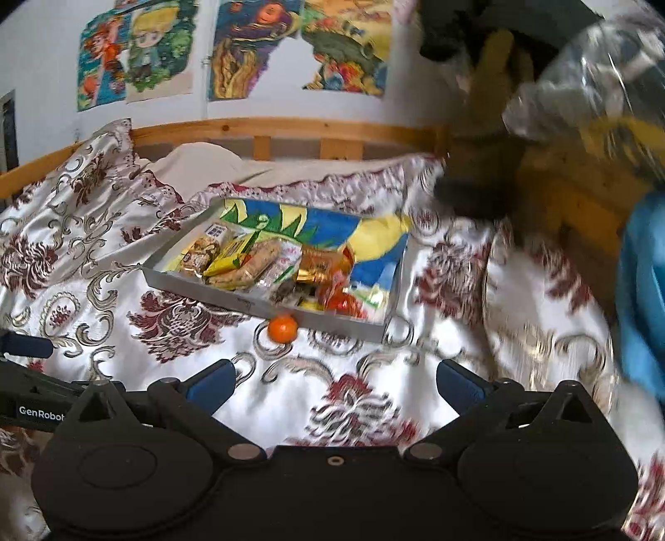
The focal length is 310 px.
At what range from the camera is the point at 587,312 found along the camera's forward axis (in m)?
0.248

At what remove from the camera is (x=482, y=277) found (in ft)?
1.323

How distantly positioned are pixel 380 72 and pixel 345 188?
1.364ft

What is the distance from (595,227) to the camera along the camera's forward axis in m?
0.314

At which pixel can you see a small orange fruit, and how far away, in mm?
(283, 328), 339 mm

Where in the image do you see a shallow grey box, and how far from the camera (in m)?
(216, 294), 0.373 m

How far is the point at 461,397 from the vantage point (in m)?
0.101

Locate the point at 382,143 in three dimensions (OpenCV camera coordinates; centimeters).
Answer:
(13.2, -40.8, 81.1)

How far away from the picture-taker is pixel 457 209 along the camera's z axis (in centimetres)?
52.1

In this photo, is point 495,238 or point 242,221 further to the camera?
point 242,221

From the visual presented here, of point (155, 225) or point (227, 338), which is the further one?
point (155, 225)

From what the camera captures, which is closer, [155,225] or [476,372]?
[476,372]

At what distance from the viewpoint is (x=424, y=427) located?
0.808 ft

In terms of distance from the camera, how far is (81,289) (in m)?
0.350

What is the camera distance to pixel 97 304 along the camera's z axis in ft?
1.164

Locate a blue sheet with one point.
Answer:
(644, 291)

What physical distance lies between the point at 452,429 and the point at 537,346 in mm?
278

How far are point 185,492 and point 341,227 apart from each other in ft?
1.713

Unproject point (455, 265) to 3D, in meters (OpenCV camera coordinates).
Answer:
(0.179, -0.033, 0.445)

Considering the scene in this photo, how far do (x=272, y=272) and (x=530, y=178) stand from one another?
0.477 metres
